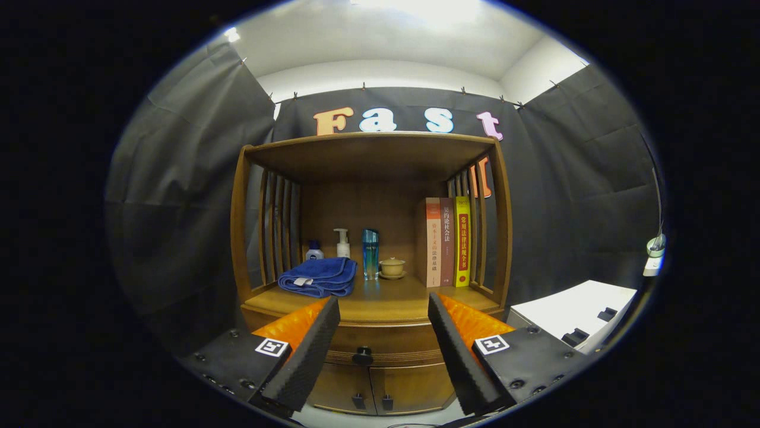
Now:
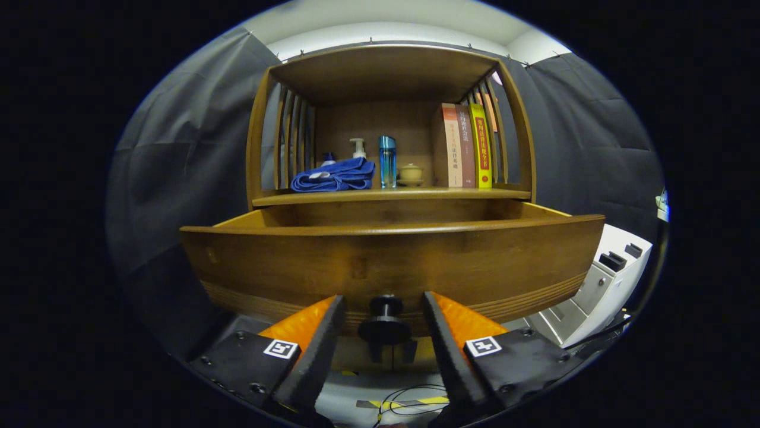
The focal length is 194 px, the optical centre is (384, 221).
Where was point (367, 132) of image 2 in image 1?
[352, 218]
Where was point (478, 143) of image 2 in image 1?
[459, 243]
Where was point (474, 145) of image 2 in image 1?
[455, 245]
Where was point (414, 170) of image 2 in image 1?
[395, 266]
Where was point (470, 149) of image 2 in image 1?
[450, 250]
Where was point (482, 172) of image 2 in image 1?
[460, 273]
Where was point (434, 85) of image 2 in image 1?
[422, 169]
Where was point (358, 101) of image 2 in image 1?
[344, 182]
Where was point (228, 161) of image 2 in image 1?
[218, 225]
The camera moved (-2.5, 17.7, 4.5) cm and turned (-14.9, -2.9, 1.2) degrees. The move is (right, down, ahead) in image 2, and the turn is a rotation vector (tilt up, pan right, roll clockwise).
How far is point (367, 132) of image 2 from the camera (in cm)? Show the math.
In image 1: (352, 218)
Lens distortion: too large to triangulate
Depth ≈ 62.5 cm
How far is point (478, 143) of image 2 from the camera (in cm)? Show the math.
In image 1: (459, 243)
Lens distortion: too large to triangulate
Depth ≈ 43.7 cm
